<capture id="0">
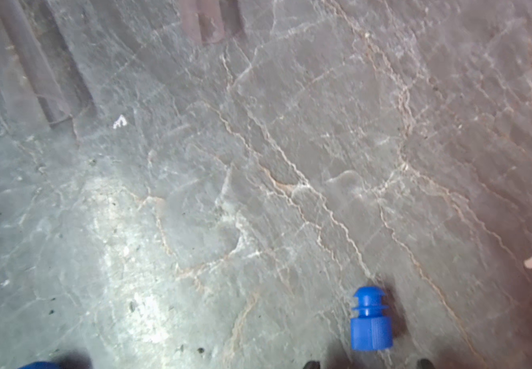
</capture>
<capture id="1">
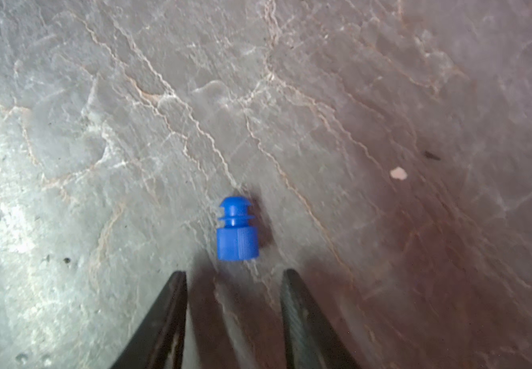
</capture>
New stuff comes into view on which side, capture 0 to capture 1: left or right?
right
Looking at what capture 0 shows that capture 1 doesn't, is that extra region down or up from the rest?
up
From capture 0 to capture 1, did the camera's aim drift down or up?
down
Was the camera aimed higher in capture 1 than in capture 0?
no
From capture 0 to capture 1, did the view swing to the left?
no
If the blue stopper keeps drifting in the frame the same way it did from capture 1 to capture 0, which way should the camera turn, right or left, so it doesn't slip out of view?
right
